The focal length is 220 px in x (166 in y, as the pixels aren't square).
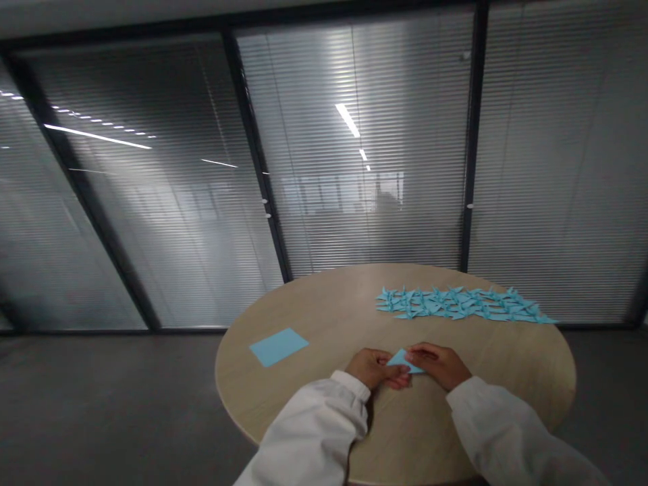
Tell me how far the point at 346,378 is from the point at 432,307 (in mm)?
363

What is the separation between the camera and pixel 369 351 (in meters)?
0.363

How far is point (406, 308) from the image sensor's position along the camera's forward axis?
0.582 m

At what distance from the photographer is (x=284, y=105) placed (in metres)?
2.807

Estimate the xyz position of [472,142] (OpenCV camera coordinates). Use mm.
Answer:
(717, -659, 931)

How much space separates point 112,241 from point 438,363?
217.5cm

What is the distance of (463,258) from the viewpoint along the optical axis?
3.800 ft

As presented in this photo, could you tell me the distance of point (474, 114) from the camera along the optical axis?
0.880 metres

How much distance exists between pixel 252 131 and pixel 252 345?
1.283 meters

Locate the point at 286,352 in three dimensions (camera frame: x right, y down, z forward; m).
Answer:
(-0.076, 0.317, 0.497)

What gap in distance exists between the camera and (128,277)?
6.076ft

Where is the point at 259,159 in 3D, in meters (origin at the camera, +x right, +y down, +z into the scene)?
(-0.331, -0.599, 1.270)

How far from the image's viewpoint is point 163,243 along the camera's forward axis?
178.1cm

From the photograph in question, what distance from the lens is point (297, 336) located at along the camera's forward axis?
544 millimetres

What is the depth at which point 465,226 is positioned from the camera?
1.098 meters
